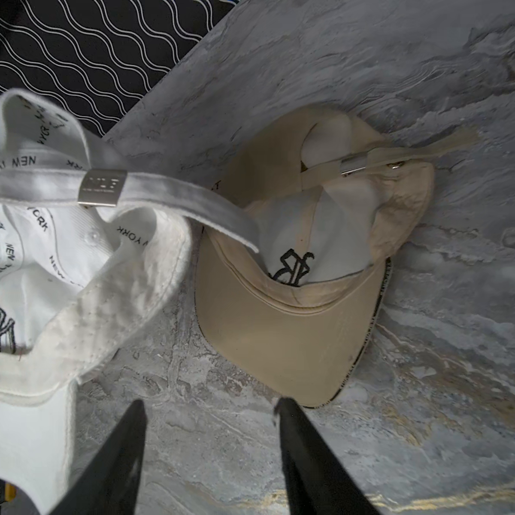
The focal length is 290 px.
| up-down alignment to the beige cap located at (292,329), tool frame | Down by 4.0 in. |
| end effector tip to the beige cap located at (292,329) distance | 8.0 in. |
